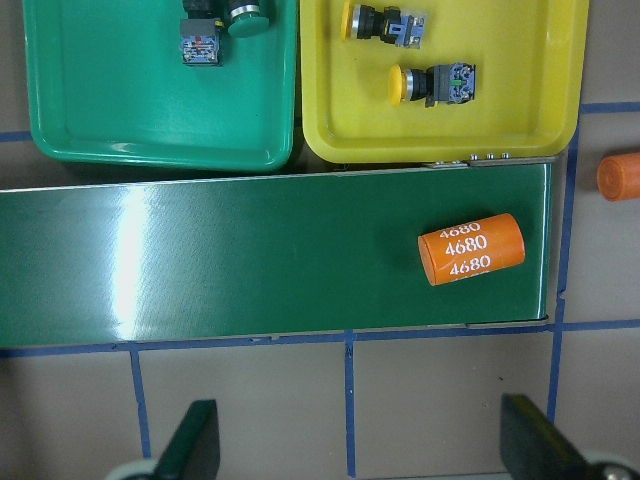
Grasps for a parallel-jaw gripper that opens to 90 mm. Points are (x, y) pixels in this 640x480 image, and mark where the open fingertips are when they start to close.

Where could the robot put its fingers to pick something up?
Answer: [[463, 211], [474, 281]]

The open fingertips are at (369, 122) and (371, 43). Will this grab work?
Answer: No

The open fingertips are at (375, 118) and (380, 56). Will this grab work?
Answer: No

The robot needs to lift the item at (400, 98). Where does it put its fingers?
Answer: [[427, 118], [429, 56]]

